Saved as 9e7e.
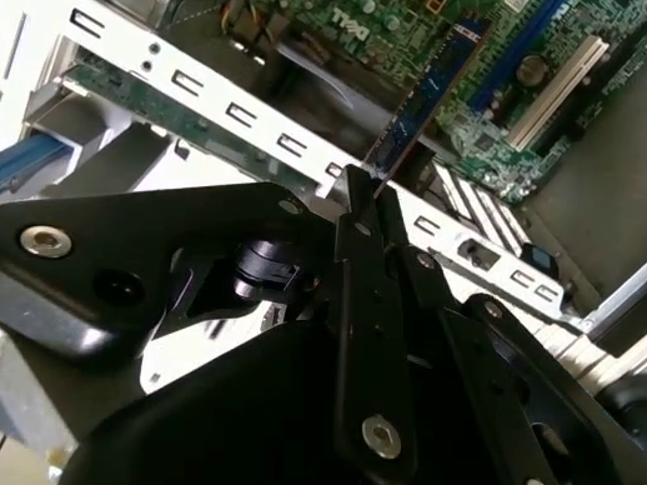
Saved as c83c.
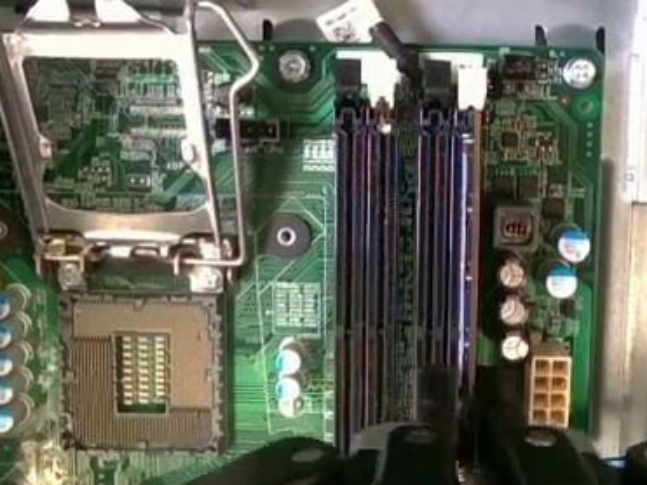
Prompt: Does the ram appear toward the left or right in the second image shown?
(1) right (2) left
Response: (1) right

